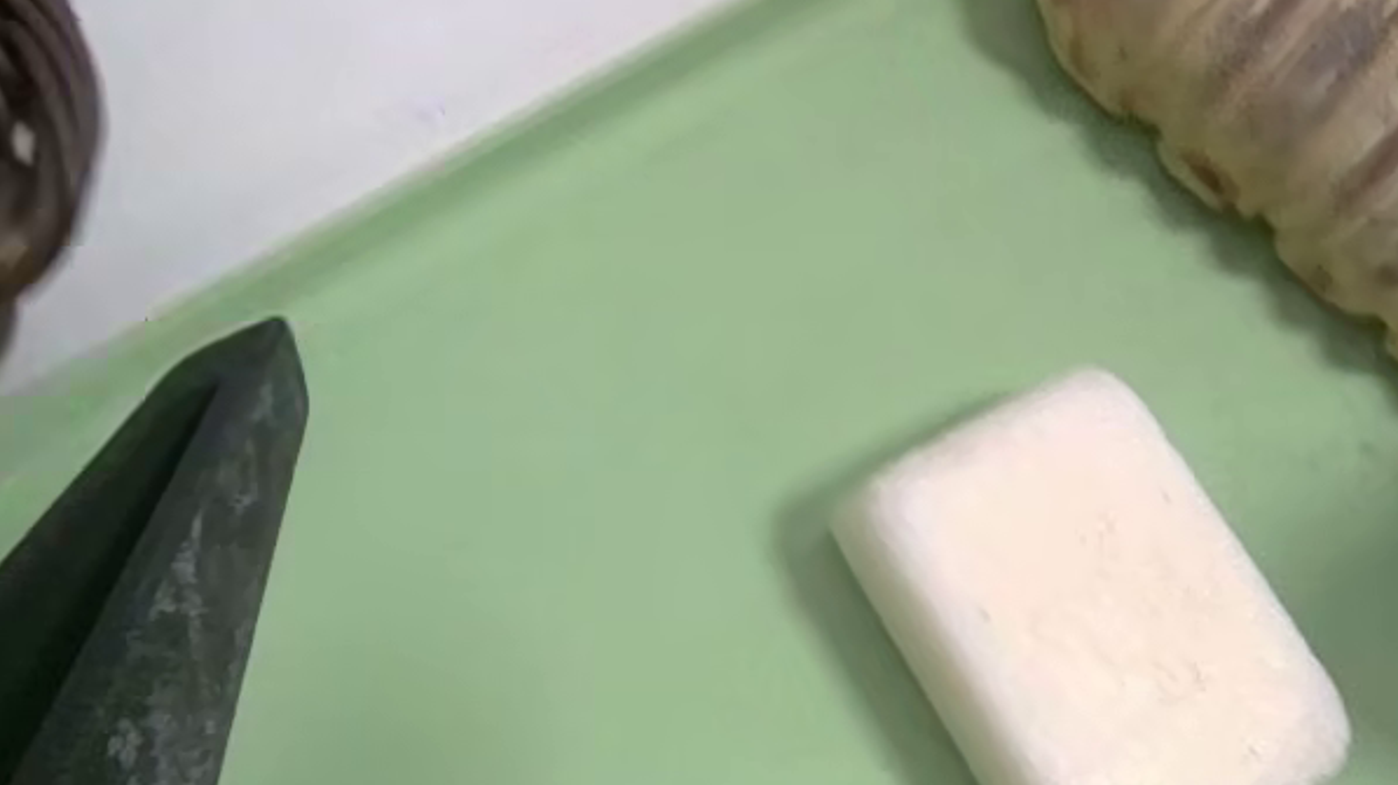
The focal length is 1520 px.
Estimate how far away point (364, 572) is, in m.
0.278
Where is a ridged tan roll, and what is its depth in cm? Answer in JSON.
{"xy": [1354, 113], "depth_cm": 29.4}
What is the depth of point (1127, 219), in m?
0.325
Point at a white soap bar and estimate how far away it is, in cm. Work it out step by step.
Position in the image: (1073, 598)
Endpoints: (948, 726), (1242, 546)
Size in pixels = √((1242 − 948)² + (726 − 546)²) = 345 px
True size ≈ 6.2 cm
Distance = focal length × true size / size in pixels = 1520 × 6.2 / 345 = 27.3 cm
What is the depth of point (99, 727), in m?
0.080
